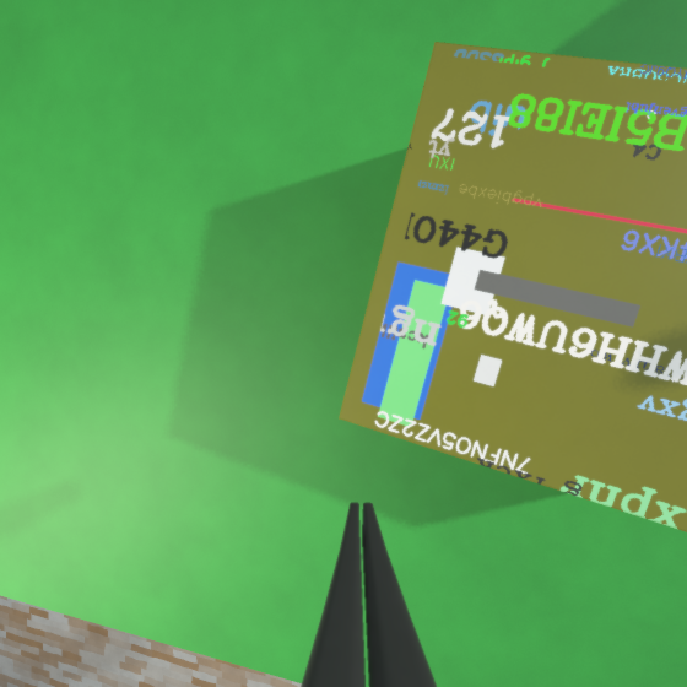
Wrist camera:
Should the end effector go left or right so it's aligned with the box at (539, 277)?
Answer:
right
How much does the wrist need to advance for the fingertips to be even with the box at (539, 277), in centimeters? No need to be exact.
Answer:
5
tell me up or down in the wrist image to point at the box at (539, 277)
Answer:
up
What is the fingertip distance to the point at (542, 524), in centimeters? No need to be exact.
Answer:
17
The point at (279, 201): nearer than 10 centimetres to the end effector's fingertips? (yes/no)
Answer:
No
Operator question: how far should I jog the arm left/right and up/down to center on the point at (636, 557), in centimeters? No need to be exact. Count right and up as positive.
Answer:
+15, -9
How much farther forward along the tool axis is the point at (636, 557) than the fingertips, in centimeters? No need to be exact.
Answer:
8
